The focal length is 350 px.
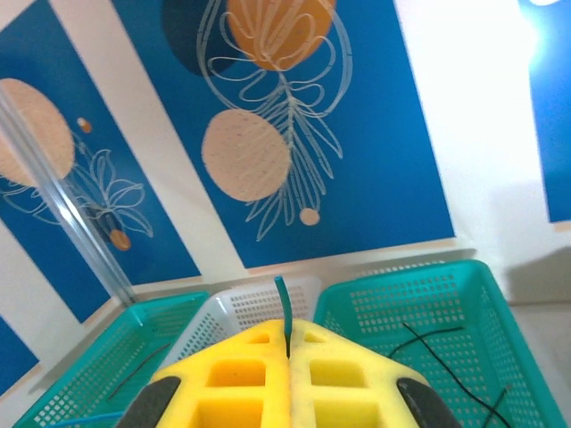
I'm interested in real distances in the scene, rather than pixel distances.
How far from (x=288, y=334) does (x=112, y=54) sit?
69.4 cm

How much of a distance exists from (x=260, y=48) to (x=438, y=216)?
37.8 centimetres

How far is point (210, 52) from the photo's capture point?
55.6 centimetres

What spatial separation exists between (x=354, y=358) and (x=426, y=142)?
1.617 feet

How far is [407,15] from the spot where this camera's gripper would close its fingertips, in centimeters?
47.7

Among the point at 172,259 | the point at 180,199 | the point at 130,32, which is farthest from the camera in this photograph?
the point at 172,259

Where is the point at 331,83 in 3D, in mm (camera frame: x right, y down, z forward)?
(70, -192, 514)

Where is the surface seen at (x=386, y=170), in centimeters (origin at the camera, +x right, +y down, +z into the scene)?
(16.1, -6.8, 54.6)

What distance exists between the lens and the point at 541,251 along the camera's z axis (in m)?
0.52

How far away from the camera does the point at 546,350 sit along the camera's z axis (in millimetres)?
473

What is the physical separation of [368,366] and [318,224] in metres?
0.57

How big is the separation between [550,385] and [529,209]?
0.23 metres

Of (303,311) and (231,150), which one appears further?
(303,311)

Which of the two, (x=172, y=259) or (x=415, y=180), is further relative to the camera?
(x=172, y=259)

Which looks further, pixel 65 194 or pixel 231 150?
pixel 65 194

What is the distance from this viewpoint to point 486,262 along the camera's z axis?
559 mm

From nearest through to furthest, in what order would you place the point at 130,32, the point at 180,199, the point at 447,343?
the point at 447,343
the point at 130,32
the point at 180,199

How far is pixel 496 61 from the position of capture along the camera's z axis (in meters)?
0.43

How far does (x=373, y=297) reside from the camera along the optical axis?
58.7cm

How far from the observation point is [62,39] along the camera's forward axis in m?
0.64

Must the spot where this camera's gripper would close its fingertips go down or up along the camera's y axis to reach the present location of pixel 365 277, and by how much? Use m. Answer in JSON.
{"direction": "down", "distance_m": 0.074}

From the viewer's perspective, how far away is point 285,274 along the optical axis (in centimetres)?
72.2

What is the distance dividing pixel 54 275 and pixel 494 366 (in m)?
0.88

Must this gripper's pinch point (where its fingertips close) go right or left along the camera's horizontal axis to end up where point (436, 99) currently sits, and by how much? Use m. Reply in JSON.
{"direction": "right", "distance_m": 0.207}

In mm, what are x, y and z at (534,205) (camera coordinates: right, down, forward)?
(357, -12, 493)

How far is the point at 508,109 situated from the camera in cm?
45.1

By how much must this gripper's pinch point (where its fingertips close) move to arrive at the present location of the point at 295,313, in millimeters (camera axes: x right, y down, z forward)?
(23, 165, 608)
